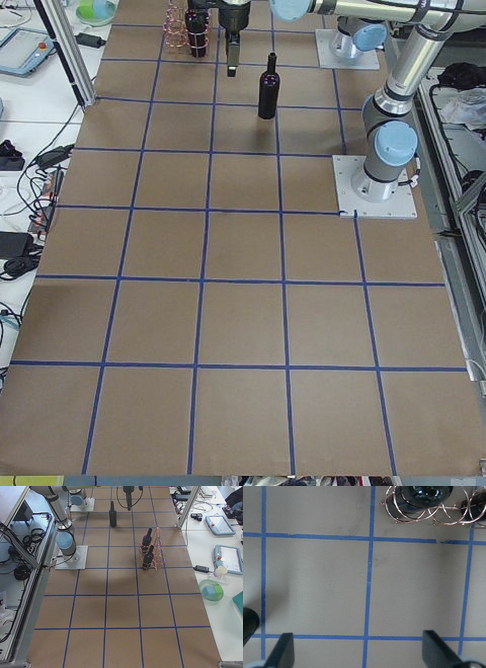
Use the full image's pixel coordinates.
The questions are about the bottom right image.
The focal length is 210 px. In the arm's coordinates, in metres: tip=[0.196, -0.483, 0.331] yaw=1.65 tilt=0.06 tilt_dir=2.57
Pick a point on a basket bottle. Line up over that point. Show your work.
Basket bottle: pixel (427, 486)
Where the gripper would land: (341, 577)
Offset right in the picture ≈ 0.119 m
Offset up in the picture ≈ 0.155 m
Picture right, in the arm's axes = (cos(yaw), sin(yaw)) = (cos(1.65), sin(1.65)) = (-0.079, 0.997)
Picture up, in the arm's axes = (-sin(yaw), cos(yaw)) = (-0.997, -0.079)
Move = offset right · picture right + offset up · picture up = 0.119 · (-0.079, 0.997) + 0.155 · (-0.997, -0.079) = (-0.164, 0.106) m
New position = tip + move = (0.196, -0.483) + (-0.164, 0.106) = (0.032, -0.377) m
Length of the move = √((-0.164)² + 0.106²) = 0.195 m
Lined up before the move (within 0.02 m)? 0.195 ≥ 0.02, so no
